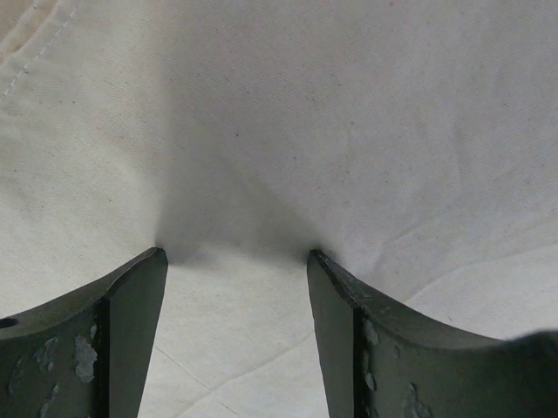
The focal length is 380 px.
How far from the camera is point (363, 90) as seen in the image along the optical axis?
0.119m

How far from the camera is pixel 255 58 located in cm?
11.3

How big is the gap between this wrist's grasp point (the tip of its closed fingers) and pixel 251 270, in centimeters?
1.0

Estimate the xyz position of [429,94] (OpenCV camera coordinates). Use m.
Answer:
(0.047, -0.036, 0.121)

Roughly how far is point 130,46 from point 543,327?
200 mm

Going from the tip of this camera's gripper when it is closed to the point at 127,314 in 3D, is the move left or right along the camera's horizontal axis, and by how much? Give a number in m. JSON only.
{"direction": "left", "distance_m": 0.024}

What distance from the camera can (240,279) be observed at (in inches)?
6.13

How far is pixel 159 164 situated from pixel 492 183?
0.116 meters

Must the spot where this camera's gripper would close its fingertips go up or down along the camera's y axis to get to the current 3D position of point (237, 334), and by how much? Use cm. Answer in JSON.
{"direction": "down", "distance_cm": 3.9}

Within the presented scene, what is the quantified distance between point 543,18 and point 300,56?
2.72 inches

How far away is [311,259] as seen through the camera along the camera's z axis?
14.1cm

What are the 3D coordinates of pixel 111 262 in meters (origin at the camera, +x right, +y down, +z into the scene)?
(-0.069, 0.022, 0.150)

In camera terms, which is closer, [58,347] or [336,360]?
[58,347]

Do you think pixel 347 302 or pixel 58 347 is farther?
pixel 347 302

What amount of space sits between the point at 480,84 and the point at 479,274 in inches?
3.03

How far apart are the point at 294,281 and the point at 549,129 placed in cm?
10.3

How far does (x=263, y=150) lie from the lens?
128mm

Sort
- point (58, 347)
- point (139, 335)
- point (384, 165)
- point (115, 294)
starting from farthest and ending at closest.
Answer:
point (384, 165)
point (139, 335)
point (115, 294)
point (58, 347)

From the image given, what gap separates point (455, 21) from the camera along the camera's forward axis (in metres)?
0.111

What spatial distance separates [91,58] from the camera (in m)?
0.112

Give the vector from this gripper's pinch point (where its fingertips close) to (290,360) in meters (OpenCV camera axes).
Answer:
(0.023, 0.055, 0.032)

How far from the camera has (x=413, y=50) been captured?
11.4 centimetres

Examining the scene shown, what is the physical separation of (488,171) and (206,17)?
0.347 ft

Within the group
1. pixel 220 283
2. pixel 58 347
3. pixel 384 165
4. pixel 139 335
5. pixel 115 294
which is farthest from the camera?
pixel 220 283

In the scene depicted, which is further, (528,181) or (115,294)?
(528,181)

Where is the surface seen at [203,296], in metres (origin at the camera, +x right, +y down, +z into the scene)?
(-0.033, 0.038, 0.160)

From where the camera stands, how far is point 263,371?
7.23 inches
